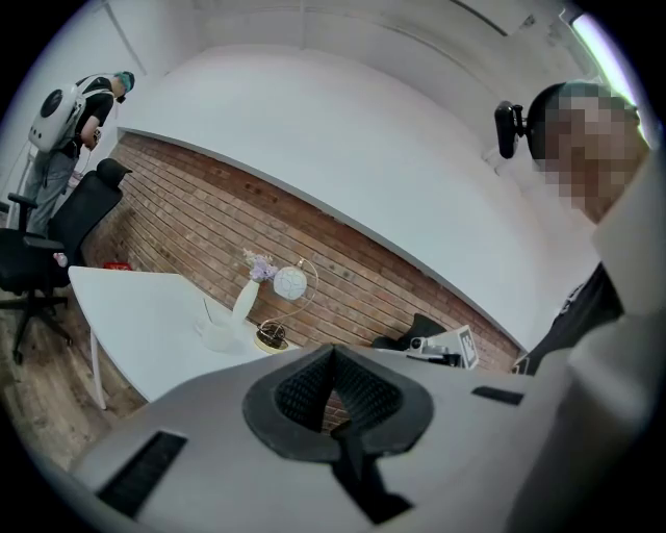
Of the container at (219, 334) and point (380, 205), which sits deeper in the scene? Point (380, 205), by depth.
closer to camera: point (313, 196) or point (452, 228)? I'd say point (313, 196).
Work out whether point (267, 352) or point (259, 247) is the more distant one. Point (259, 247) lies farther out.
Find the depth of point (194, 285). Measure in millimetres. The camera is 688 millimeters from point (194, 285).
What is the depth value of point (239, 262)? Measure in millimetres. I'd estimate 749 millimeters.
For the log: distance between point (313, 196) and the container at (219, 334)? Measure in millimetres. Just about 660 millimeters.
